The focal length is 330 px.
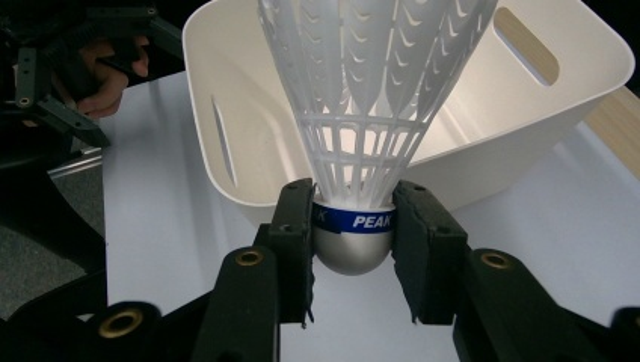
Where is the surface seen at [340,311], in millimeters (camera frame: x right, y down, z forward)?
(18, 110, 276)

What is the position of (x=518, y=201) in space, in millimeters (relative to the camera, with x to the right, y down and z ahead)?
(189, 18, 308)

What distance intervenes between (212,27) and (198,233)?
0.185 metres

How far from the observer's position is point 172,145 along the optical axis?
1.205ft

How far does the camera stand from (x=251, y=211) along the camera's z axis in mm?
175

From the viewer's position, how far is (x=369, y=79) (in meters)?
0.061

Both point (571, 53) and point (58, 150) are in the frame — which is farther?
point (58, 150)

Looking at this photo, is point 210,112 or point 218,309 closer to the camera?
point 218,309

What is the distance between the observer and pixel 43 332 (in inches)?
18.39

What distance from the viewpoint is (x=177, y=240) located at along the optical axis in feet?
1.041

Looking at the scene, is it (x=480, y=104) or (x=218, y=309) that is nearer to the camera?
(x=218, y=309)

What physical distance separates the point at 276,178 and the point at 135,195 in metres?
0.152

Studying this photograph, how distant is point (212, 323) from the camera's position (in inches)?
2.01

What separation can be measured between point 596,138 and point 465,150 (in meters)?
0.262

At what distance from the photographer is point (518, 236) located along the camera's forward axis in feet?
0.963

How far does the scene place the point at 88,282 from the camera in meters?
0.485

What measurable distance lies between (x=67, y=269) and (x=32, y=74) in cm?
113.0
